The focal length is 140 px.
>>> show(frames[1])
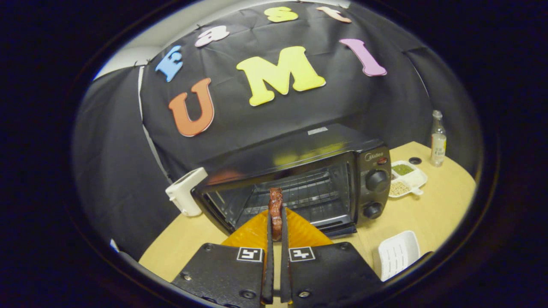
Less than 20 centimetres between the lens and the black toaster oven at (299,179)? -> No
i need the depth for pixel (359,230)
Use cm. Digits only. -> 20.1
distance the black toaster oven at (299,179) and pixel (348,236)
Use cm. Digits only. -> 24.7
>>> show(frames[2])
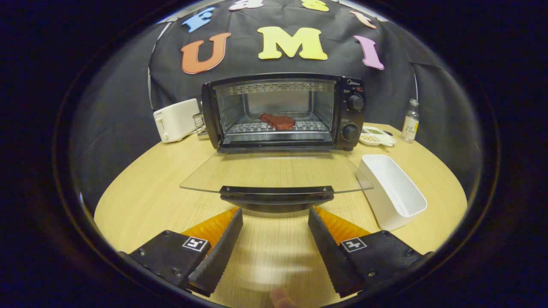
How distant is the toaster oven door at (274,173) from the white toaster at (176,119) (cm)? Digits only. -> 44.5
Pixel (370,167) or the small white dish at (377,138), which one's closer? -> pixel (370,167)
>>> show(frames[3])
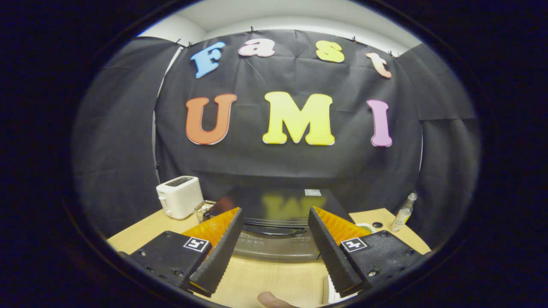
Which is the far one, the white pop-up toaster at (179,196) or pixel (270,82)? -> pixel (270,82)
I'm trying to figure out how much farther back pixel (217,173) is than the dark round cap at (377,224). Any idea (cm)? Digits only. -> 25.7
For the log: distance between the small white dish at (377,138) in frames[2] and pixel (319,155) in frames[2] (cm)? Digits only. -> 22.2
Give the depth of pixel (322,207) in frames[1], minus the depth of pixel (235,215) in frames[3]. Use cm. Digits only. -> 14.1
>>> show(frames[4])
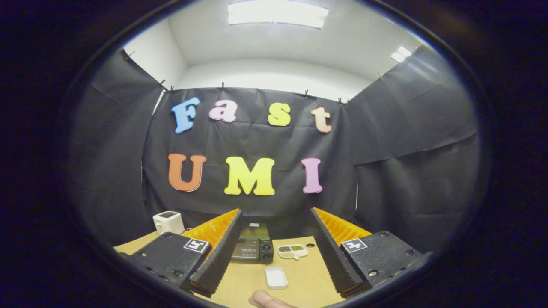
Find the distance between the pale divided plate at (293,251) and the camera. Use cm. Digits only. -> 57.5
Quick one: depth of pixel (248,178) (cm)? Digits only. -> 91.3
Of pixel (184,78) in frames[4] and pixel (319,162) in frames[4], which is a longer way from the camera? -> pixel (184,78) in frames[4]
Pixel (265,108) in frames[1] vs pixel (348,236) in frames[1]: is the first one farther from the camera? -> Yes
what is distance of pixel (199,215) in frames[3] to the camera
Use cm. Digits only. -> 46.0
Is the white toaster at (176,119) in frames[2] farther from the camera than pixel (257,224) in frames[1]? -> Yes
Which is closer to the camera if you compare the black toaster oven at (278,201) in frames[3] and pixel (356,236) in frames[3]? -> pixel (356,236) in frames[3]
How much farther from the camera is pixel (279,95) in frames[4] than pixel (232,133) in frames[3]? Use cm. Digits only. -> 49.6
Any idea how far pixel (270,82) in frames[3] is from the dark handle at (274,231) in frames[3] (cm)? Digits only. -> 72.0
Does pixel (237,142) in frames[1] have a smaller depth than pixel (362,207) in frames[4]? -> Yes
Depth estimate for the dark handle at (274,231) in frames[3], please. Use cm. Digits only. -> 21.6
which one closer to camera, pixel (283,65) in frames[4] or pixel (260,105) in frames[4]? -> pixel (260,105) in frames[4]
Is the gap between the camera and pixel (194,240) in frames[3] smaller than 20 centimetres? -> Yes
